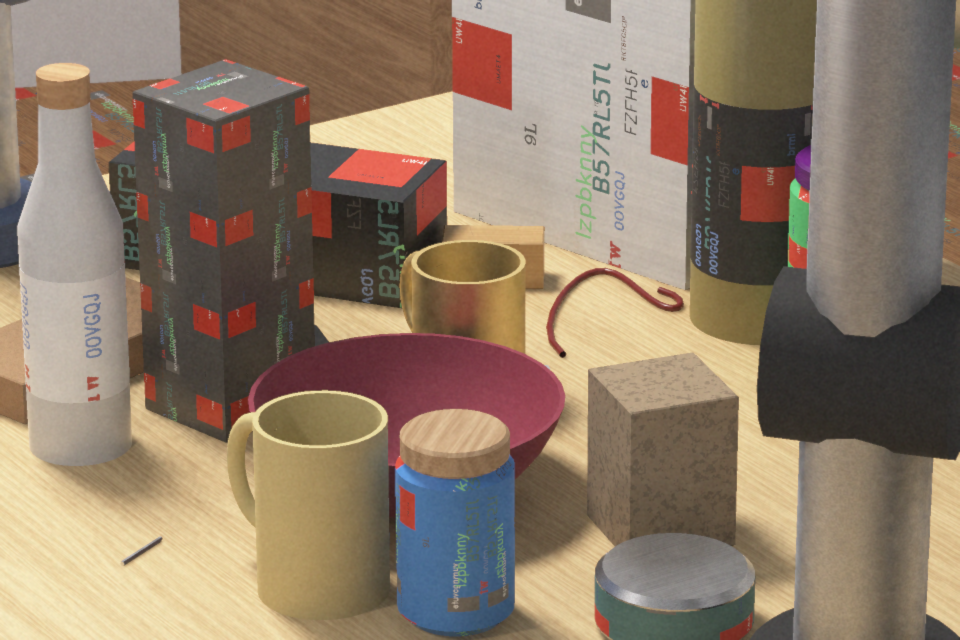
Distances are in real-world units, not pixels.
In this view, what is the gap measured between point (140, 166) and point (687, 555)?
1.374 feet

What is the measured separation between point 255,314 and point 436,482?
28.1 cm

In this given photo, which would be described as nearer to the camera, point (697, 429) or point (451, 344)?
point (697, 429)

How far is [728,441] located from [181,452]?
34.0 cm

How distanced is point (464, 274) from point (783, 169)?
0.669ft

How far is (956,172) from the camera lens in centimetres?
472.1

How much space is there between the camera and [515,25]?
8.406 feet

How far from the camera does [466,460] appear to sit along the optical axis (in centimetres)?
206.4

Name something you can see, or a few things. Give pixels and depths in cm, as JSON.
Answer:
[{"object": "box", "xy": [221, 238], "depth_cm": 227.6}]

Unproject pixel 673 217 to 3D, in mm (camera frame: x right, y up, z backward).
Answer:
(122, 65, -2519)

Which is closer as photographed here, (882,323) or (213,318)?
(882,323)

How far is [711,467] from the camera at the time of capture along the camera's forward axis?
2.179 metres

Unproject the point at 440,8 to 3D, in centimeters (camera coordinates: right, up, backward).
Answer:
(-4.5, 35.2, -449.9)

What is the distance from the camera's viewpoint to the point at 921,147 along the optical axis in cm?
188.8

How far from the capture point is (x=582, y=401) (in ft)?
7.806

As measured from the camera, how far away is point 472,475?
2069mm

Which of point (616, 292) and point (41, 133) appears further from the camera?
point (616, 292)

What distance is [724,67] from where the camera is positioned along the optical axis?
2.391 m
